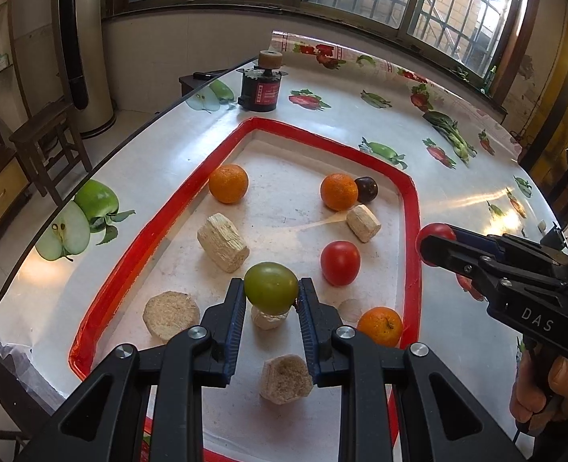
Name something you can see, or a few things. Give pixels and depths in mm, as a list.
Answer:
- red-rimmed tray [411, 215]: 236 mm
- black canister [261, 87]: 307 mm
- dark plum [366, 189]: 241 mm
- green tomato [271, 285]: 113 mm

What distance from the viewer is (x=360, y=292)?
192 millimetres

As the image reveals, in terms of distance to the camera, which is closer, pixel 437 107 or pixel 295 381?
pixel 295 381

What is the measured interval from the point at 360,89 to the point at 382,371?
60.4 cm

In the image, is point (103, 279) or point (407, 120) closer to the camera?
point (103, 279)

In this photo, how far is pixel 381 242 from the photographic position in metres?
0.228

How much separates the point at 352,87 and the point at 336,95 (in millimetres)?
105

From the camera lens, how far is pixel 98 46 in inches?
37.42

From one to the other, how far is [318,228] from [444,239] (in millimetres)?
114

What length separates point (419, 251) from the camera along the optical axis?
15.2 cm

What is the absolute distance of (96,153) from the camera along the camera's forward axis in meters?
1.247

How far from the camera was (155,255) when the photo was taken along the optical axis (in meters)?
0.173

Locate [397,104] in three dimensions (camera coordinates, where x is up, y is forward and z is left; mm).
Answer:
(306, 504, -283)

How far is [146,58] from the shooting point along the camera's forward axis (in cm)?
119.6

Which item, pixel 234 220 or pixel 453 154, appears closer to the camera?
pixel 234 220

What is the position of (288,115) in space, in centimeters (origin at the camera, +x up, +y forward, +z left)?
(17.5, 34.7, -0.9)

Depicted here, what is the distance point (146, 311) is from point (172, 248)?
0.219ft

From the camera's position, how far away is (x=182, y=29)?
1.043 m
